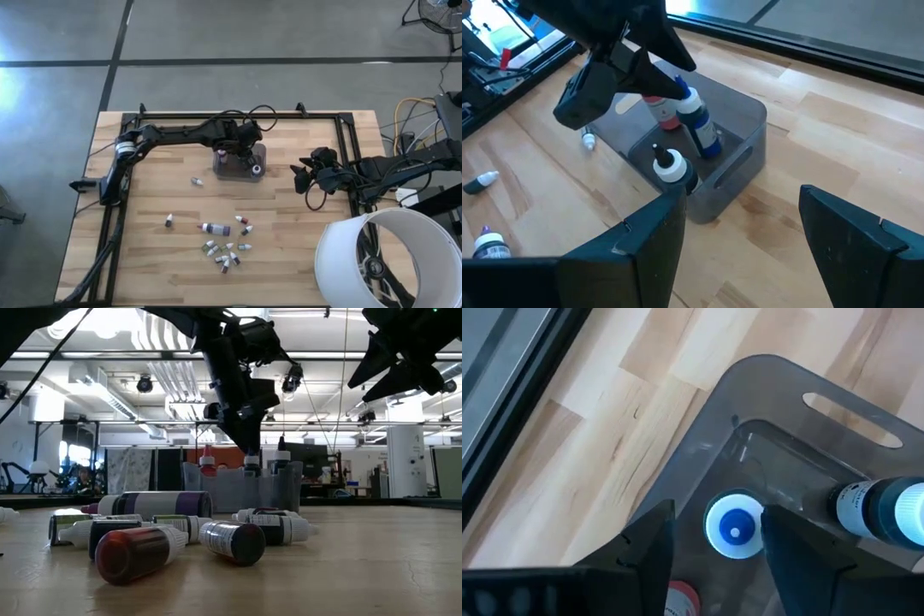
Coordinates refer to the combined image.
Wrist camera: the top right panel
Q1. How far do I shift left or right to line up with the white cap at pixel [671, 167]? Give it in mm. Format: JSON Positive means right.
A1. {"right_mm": -56}

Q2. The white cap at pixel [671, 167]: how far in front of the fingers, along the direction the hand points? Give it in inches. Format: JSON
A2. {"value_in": 5.1}

